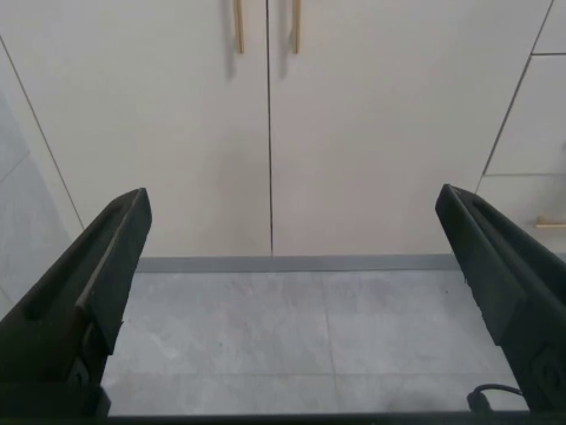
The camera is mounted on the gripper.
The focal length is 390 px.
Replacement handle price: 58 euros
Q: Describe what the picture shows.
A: Two dark gripper fingers frame a view of a grey tiled floor and pale cabinets with light wood-coloured handles.
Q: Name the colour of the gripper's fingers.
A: The gripper's fingers are black.
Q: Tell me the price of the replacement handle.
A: The replacement handle costs 58 euros.
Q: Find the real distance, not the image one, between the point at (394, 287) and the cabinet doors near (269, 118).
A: 55.6cm
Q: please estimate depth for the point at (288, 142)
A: 71.3cm
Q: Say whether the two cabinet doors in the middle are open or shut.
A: The two cabinet doors are shut.
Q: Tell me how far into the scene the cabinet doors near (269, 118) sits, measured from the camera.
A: 68.1cm
